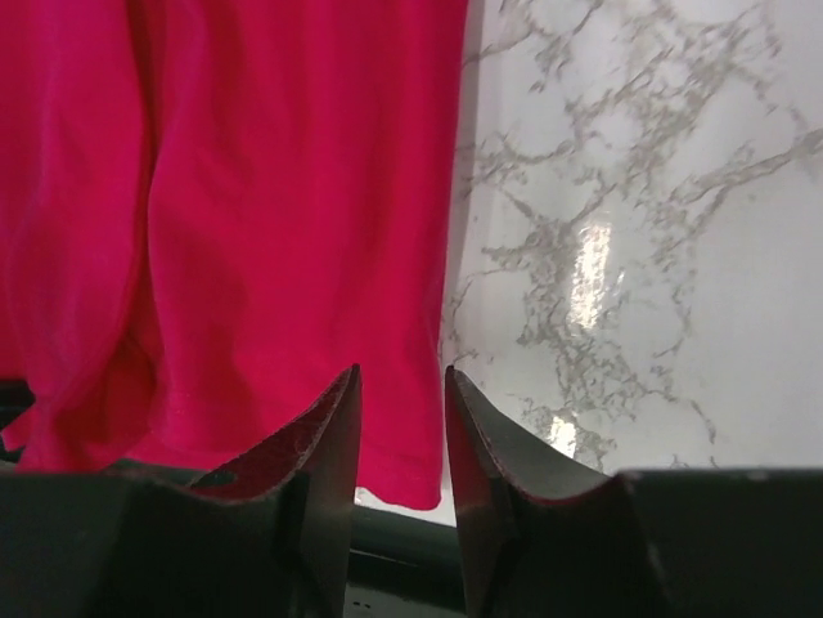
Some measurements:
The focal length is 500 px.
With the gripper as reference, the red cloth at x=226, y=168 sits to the left.
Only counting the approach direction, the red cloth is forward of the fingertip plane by 7.8 centimeters.
